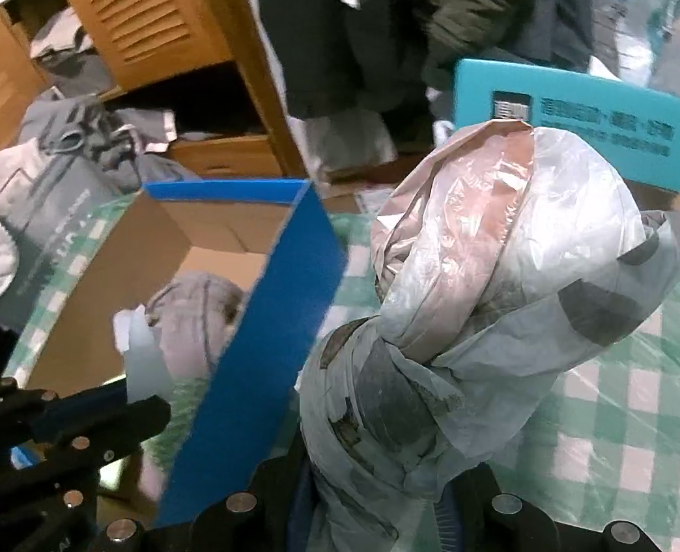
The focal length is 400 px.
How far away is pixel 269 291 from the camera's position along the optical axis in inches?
10.82

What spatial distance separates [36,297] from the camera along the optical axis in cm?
56.4

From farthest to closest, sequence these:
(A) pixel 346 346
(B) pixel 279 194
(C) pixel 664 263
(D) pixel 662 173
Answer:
(D) pixel 662 173
(B) pixel 279 194
(A) pixel 346 346
(C) pixel 664 263

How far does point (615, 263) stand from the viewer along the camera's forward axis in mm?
60

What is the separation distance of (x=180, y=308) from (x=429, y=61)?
16.88 inches

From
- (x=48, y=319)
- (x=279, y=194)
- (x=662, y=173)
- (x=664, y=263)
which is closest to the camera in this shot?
(x=664, y=263)

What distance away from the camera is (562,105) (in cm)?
41.4

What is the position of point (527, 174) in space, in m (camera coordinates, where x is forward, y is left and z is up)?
(0.074, -0.038, 0.022)

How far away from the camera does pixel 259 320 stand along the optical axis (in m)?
0.268

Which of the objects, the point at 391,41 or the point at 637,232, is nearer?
the point at 637,232

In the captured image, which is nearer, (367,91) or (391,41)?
(391,41)

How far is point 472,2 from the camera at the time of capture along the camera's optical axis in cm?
38.5

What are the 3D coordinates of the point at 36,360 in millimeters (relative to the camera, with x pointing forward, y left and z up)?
(302, 297, -69)

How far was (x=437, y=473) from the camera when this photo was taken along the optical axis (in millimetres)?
78

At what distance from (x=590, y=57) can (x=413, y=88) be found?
27.7 centimetres

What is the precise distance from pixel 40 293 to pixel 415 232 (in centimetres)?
72.9

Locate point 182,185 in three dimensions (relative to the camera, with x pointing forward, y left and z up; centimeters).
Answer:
(37.6, 15.8, 9.3)

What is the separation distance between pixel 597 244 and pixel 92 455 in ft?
0.522

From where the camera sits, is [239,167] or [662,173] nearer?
[662,173]

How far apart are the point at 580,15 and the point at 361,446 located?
0.525 metres

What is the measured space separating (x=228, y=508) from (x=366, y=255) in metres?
0.328

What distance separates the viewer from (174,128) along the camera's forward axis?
38.26 inches

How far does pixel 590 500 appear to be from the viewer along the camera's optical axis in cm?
21.9
